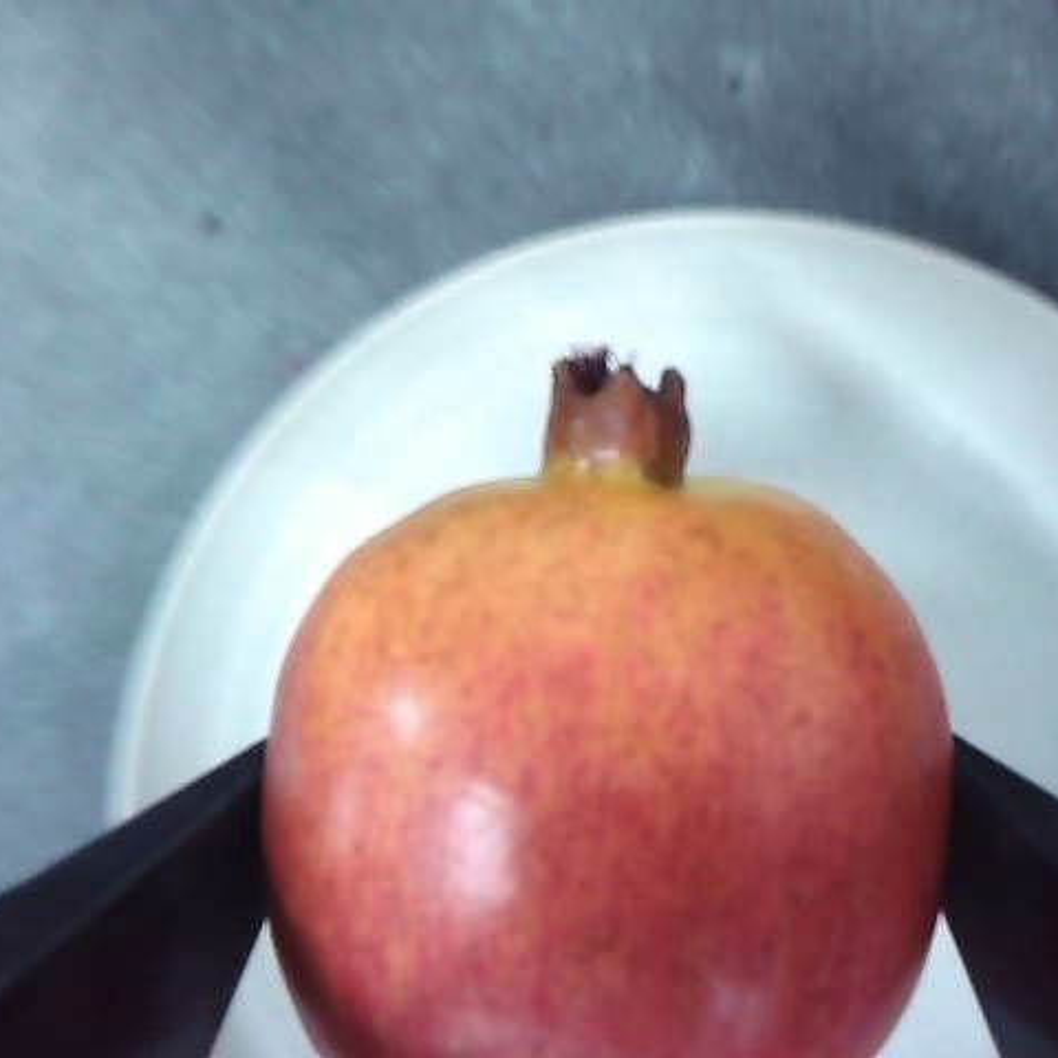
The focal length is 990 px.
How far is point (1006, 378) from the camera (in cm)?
17.5
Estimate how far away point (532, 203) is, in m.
0.205
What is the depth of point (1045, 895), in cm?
9.4
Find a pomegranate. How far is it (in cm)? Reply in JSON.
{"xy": [611, 750], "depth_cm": 8.2}
